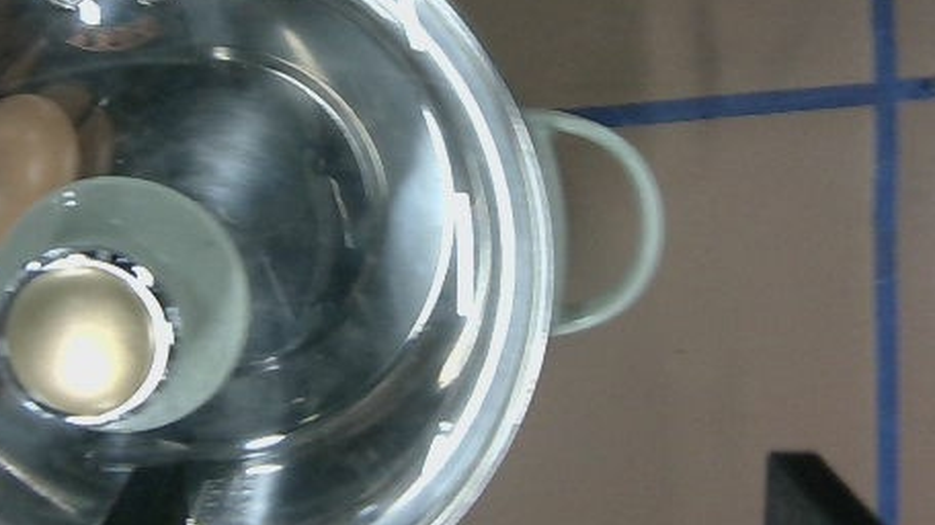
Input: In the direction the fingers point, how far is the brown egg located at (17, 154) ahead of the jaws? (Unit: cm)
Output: 18.7 cm forward.
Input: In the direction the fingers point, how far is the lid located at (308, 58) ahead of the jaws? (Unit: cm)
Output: 20.5 cm forward.
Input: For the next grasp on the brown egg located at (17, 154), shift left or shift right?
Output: Left, that's it.
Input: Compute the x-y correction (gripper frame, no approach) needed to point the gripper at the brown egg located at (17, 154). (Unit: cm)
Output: Move the gripper 15.0 cm left and 3.5 cm up.
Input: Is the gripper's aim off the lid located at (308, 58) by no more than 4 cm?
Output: no
